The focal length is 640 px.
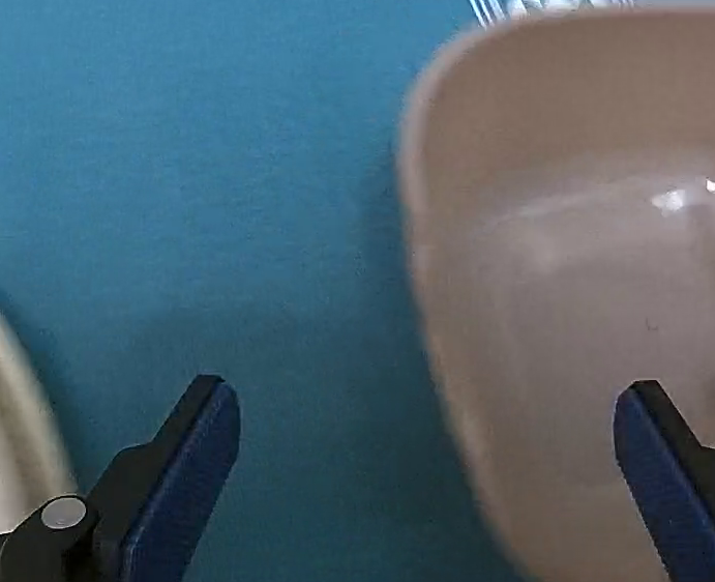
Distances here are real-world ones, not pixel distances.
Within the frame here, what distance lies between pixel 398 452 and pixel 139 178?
0.146 meters

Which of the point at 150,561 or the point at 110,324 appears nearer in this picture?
the point at 150,561

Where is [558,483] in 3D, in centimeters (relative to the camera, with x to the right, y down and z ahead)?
(6.1, 6.0, 18.2)

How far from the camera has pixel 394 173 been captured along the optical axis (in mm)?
242

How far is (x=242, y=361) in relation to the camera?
21.8 cm

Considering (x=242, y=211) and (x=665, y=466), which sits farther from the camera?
(x=242, y=211)

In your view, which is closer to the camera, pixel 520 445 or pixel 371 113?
pixel 520 445

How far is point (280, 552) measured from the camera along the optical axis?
19.6cm

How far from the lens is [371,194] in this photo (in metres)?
0.239

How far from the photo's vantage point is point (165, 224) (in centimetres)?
23.6

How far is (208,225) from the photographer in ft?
0.775

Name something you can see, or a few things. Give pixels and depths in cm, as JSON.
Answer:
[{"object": "beige plastic basin", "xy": [688, 292], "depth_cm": 19.4}, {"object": "teal tablecloth", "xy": [181, 106], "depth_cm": 25.2}]

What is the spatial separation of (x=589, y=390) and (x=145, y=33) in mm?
234

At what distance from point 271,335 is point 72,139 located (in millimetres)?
125

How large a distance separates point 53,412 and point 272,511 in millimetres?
87

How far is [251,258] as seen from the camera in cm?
23.2

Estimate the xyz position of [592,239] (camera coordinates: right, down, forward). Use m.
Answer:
(0.077, -0.017, 0.199)

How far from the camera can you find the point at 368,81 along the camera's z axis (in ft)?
0.835
